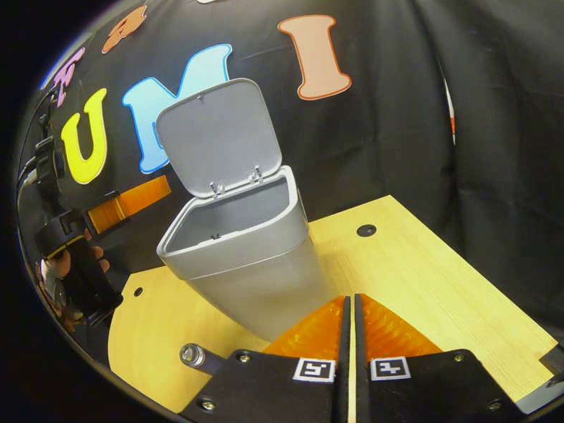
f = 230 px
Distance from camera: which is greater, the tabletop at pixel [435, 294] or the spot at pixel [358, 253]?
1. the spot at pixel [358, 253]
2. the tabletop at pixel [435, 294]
1. the spot at pixel [358, 253]
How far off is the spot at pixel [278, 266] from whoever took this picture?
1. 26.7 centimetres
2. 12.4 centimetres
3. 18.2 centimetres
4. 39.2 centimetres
1. 26.7 centimetres
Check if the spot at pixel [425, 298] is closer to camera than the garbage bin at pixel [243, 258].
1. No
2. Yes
1. No
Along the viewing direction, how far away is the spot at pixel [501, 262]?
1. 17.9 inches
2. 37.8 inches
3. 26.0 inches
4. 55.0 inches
1. 17.9 inches
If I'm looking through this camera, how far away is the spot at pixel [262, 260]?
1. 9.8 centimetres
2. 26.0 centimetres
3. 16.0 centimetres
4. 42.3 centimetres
2. 26.0 centimetres
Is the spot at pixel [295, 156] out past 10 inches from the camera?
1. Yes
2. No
1. Yes
